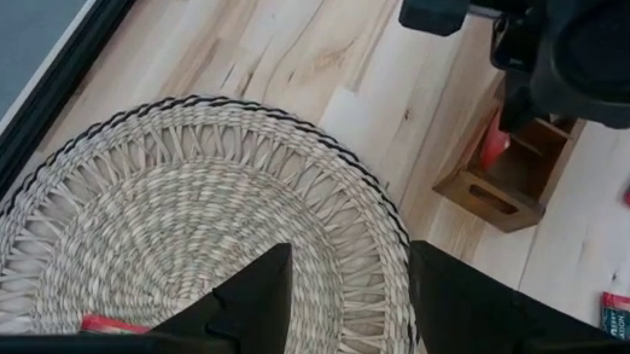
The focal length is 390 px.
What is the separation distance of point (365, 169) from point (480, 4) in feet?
0.551

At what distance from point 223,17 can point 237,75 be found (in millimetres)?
68

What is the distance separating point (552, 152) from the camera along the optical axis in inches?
12.90

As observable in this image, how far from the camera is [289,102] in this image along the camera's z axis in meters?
0.370

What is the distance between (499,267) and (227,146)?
0.259m

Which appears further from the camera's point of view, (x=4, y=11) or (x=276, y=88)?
(x=4, y=11)

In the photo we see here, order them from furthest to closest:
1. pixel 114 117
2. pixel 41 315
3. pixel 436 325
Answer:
pixel 114 117, pixel 41 315, pixel 436 325

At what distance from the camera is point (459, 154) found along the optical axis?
352mm

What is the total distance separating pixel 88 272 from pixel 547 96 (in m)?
0.340

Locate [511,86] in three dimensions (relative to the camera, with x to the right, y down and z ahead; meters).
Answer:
(0.120, -0.055, 0.239)

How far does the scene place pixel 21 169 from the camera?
13.40 inches

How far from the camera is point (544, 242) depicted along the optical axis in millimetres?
336

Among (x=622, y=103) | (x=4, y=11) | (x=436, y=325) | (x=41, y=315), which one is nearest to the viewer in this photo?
(x=436, y=325)

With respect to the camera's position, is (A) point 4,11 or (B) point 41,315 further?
(A) point 4,11

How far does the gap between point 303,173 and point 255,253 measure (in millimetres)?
81

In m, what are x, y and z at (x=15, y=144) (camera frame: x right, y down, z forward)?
(-0.259, -0.028, 0.337)

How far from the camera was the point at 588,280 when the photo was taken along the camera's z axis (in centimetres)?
32.7

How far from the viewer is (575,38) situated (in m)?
0.160

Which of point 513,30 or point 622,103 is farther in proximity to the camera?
point 513,30

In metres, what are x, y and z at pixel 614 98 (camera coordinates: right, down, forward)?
(0.119, -0.031, 0.154)

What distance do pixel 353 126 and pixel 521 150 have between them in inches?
6.11

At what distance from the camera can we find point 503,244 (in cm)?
33.5

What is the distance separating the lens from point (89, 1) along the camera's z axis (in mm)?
392
